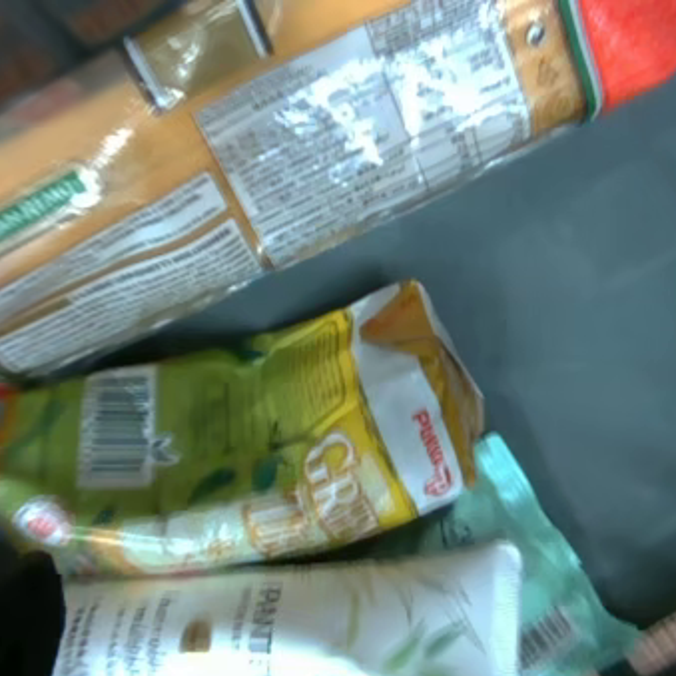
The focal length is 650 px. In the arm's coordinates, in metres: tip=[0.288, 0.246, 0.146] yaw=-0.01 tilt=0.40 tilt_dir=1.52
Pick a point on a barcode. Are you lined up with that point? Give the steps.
Barcode: pixel (120, 397)
Spot straight below the gripper: (371, 472)
Offset right in the picture ≈ -0.071 m
Offset up in the picture ≈ 0.016 m
Picture right, in the arm's axes = (cos(yaw), sin(yaw)) = (cos(-0.01), sin(-0.01)) = (1.000, -0.010)
Picture up, in the arm's axes = (-sin(yaw), cos(yaw)) = (0.010, 1.000)
Move = offset right × picture right + offset up × picture up = -0.071 × (1.000, -0.010) + 0.016 × (0.010, 1.000) = (-0.071, 0.017) m
Goal = tip + move = (0.288, 0.246) + (-0.071, 0.017) = (0.217, 0.263) m
Length of the move = √((-0.071)² + 0.017²) = 0.073 m
Lined up (within 0.02 m)? 0.073 ≥ 0.02, so no
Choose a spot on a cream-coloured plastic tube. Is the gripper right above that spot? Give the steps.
Cream-coloured plastic tube: pixel (332, 639)
Spot straight below the gripper: (371, 472)
Offset right in the picture ≈ -0.009 m
Offset up in the picture ≈ -0.039 m
Picture right, in the arm's axes = (cos(yaw), sin(yaw)) = (cos(-0.01), sin(-0.01)) = (1.000, -0.010)
Picture up, in the arm's axes = (-sin(yaw), cos(yaw)) = (0.010, 1.000)
Move = offset right × picture right + offset up × picture up = -0.009 × (1.000, -0.010) + (-0.039) × (0.010, 1.000) = (-0.009, -0.039) m
Goal = tip + move = (0.288, 0.246) + (-0.009, -0.039) = (0.279, 0.207) m
Length of the move = √((-0.009)² + (-0.039)²) = 0.040 m
Lined up (within 0.02 m)? 0.040 ≥ 0.02, so no
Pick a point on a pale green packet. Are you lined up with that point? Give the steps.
Pale green packet: pixel (575, 639)
Spot straight below the gripper: (371, 472)
Offset right in the picture ≈ 0.066 m
Offset up in the picture ≈ -0.059 m
Picture right, in the arm's axes = (cos(yaw), sin(yaw)) = (cos(-0.01), sin(-0.01)) = (1.000, -0.010)
Picture up, in the arm's axes = (-sin(yaw), cos(yaw)) = (0.010, 1.000)
Move = offset right × picture right + offset up × picture up = 0.066 × (1.000, -0.010) + (-0.059) × (0.010, 1.000) = (0.065, -0.060) m
Goal = tip + move = (0.288, 0.246) + (0.065, -0.060) = (0.353, 0.186) m
Length of the move = √(0.065² + (-0.060)²) = 0.088 m
Lined up (within 0.02 m)? 0.088 ≥ 0.02, so no
